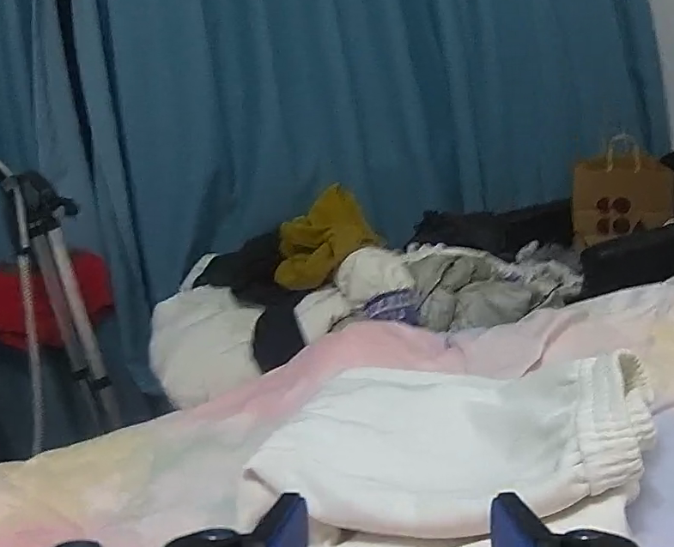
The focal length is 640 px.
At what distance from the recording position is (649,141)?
6.949 ft

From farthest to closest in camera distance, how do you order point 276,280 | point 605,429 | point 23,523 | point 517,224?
point 517,224 > point 276,280 > point 23,523 > point 605,429

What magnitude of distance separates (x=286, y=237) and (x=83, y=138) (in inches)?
29.15

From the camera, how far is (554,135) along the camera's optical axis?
2.03 metres

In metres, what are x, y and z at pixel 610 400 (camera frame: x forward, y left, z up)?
(0.424, -0.195, -0.088)

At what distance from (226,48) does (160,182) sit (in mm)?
437

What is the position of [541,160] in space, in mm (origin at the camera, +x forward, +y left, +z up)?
(2034, -663, 387)

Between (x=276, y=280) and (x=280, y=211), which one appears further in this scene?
(x=280, y=211)

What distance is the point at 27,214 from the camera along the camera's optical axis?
155.7 centimetres

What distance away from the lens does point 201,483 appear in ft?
2.21

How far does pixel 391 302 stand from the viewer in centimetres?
137.9

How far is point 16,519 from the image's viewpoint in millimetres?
658

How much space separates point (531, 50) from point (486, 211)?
0.58 metres

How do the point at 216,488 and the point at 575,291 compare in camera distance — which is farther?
the point at 575,291

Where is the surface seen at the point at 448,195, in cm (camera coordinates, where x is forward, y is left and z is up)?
(200.7, -34.8, 25.2)

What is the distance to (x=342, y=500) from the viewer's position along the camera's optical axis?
46.0cm

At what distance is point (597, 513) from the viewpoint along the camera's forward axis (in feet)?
1.31

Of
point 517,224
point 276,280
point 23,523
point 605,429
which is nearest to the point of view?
point 605,429

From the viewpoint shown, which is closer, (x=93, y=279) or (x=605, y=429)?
(x=605, y=429)

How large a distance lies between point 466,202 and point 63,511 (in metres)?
1.59

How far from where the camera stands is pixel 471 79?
1964 mm

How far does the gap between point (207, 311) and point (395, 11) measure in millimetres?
1084

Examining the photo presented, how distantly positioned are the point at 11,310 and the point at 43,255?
22.8 centimetres
